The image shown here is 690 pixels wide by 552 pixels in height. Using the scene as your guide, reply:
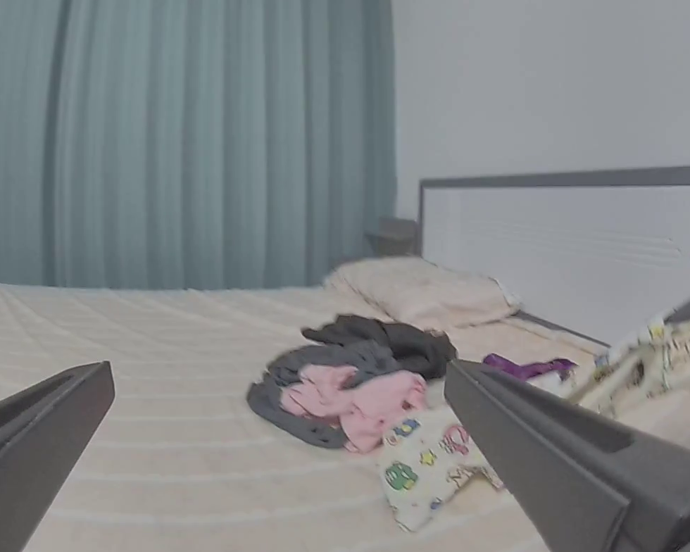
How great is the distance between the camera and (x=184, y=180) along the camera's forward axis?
5.151 feet

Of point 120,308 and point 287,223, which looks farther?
point 287,223

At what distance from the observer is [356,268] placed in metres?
1.54

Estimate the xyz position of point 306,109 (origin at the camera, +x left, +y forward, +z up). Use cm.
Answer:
(17.8, 170.2, 83.2)

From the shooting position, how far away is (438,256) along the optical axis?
1588mm

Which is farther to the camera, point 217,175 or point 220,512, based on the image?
point 217,175

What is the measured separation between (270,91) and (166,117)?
1.750 ft

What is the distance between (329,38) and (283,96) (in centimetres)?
43.2

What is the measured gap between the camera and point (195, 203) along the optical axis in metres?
1.61

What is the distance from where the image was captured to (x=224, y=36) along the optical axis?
1472mm

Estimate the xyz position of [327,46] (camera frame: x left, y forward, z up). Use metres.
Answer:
(0.056, 1.669, 1.188)

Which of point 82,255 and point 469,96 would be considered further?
point 82,255

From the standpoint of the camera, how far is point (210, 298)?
1.31m

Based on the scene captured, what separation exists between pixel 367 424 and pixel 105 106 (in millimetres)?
1719

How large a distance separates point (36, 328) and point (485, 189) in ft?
5.01

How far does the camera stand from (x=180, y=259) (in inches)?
64.68

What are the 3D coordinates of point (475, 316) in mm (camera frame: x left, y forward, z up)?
(-401, 1138, -132)

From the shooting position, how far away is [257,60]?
5.096 feet

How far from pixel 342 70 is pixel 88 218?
4.953ft

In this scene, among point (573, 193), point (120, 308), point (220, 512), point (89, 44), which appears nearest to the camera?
point (220, 512)

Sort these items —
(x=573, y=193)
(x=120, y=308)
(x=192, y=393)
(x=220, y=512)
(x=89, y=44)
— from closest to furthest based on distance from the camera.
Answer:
(x=220, y=512) < (x=192, y=393) < (x=573, y=193) < (x=120, y=308) < (x=89, y=44)

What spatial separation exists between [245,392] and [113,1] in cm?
189.7

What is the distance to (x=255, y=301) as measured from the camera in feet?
4.29
